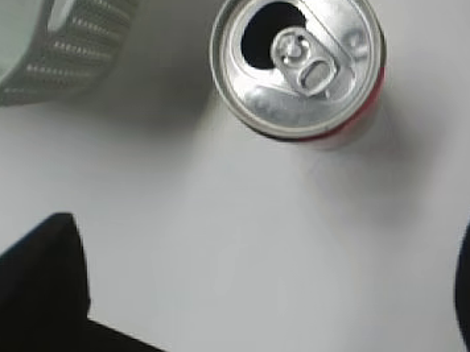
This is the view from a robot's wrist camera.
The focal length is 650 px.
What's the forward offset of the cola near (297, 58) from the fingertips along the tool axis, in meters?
0.079 meters
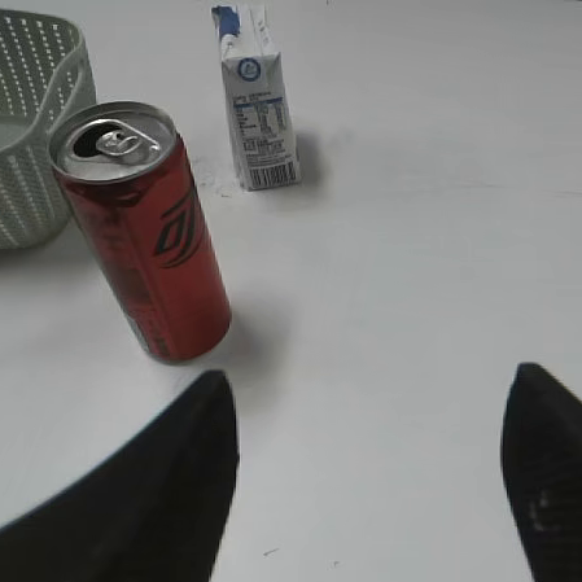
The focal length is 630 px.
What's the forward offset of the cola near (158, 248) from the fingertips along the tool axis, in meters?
0.176 meters
